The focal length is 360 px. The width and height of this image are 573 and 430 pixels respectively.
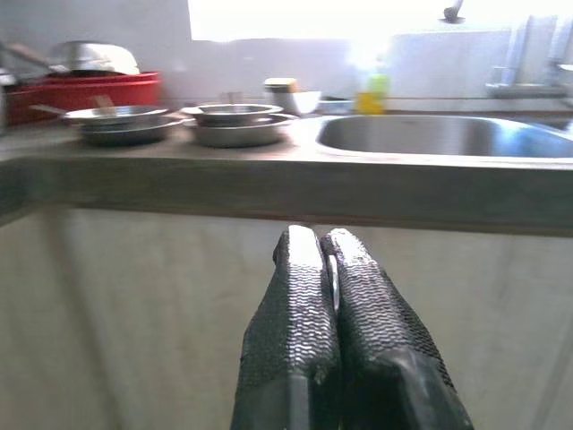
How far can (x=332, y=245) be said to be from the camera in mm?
78

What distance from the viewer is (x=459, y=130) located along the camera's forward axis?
84.1cm

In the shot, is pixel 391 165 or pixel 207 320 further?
pixel 207 320

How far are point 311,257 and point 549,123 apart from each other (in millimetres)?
897

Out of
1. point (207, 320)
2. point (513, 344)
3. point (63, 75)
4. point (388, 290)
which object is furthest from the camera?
point (63, 75)

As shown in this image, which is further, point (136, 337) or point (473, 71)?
point (473, 71)

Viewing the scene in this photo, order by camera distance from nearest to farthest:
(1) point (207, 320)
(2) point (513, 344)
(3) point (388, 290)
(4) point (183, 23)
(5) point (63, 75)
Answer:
(3) point (388, 290) → (2) point (513, 344) → (1) point (207, 320) → (5) point (63, 75) → (4) point (183, 23)

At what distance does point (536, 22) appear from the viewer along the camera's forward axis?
808 mm

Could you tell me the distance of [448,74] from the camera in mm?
875

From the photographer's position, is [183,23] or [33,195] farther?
[183,23]

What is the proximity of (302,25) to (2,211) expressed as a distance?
0.824 m

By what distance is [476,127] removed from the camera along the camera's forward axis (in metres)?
0.821

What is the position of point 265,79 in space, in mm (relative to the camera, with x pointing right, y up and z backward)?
(-57, 338, -950)

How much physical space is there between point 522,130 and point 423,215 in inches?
17.97

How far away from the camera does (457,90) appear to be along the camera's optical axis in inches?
34.86

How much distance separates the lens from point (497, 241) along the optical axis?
0.460 metres

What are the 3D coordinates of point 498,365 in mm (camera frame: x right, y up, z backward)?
(311, -230, -534)

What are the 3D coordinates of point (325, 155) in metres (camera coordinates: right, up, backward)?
(0.050, 0.070, -0.475)

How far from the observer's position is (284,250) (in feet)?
0.267

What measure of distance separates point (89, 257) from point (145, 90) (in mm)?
435

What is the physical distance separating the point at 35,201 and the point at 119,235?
0.130m

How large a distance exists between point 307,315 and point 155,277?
0.579 metres

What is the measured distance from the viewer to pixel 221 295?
580 mm
